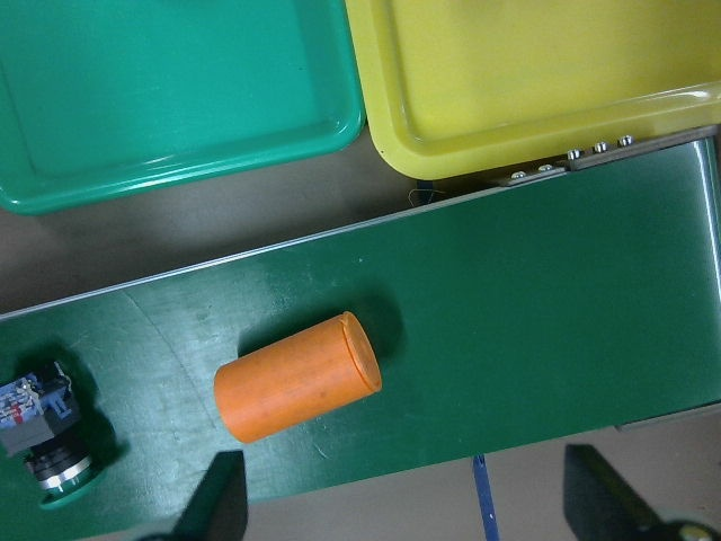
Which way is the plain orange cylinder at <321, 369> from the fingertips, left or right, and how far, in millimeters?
About 33 mm left, I think.
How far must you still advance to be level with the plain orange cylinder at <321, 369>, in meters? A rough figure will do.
0.11 m or so.
